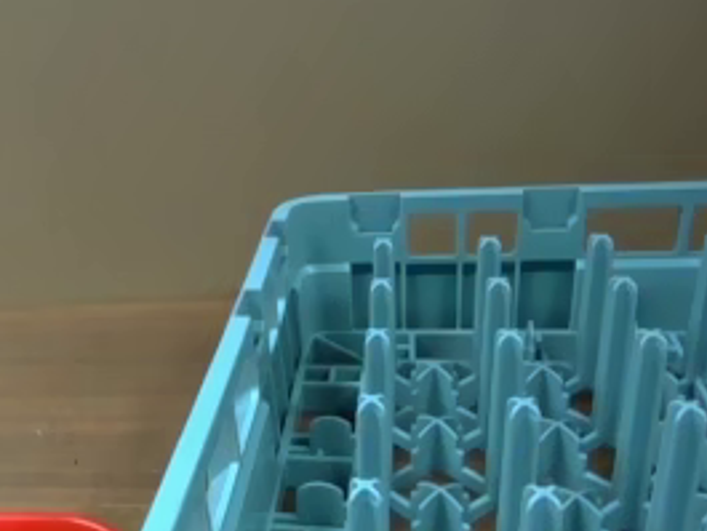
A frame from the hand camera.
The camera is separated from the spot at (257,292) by 15 inches.
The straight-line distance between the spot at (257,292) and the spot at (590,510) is 6 inches.
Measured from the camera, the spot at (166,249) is 24 inches away.
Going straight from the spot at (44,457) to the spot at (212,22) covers 12 inches.
